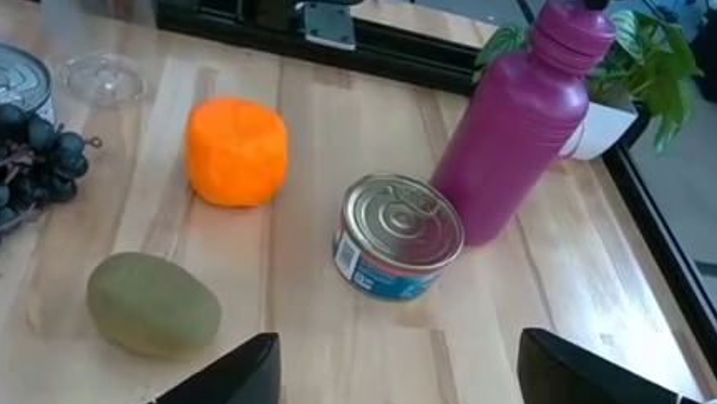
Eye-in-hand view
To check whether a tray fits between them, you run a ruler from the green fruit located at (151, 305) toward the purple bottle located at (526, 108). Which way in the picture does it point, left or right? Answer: Right.
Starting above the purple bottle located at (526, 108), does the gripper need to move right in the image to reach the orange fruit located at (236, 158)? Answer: No.
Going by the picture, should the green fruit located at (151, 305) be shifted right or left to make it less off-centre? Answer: Right.
